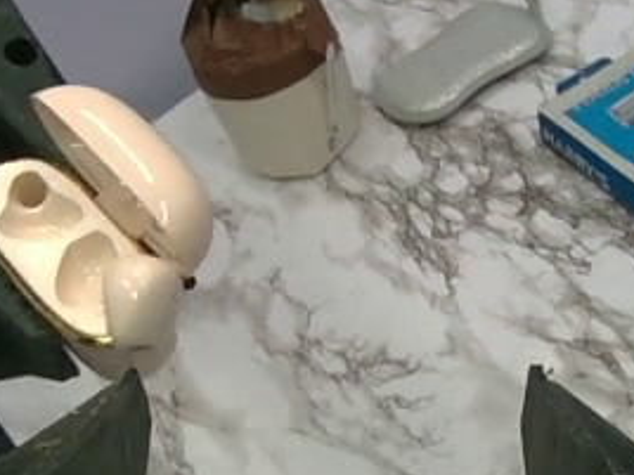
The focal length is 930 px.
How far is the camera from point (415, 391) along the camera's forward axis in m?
0.582

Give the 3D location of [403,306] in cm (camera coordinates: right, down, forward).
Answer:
(5.9, 4.7, 63.3)

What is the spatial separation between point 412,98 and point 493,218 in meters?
0.141

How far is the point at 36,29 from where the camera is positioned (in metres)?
0.802

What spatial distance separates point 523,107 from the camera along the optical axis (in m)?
0.730

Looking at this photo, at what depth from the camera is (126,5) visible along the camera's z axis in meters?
0.841

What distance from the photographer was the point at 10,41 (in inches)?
9.38

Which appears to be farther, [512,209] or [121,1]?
[121,1]

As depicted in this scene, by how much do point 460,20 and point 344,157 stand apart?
163mm

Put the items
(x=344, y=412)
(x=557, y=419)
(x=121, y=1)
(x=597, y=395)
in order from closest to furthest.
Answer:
(x=557, y=419)
(x=597, y=395)
(x=344, y=412)
(x=121, y=1)

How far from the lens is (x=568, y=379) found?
21.80 inches

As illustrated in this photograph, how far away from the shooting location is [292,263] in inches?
27.22

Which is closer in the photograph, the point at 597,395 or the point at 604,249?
the point at 597,395

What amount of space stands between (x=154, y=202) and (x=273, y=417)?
0.442 metres

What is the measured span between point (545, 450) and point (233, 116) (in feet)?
1.989

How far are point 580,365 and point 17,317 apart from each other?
430 millimetres

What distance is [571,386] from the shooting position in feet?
1.803

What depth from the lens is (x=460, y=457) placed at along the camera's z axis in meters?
0.541

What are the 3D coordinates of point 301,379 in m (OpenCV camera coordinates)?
(-0.010, 0.095, 0.616)

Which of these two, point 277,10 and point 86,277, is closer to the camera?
point 86,277

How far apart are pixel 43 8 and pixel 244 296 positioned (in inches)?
12.33

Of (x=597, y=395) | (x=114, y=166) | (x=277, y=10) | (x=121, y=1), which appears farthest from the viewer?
(x=121, y=1)

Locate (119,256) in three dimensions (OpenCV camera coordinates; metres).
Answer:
(-0.038, 0.004, 0.185)
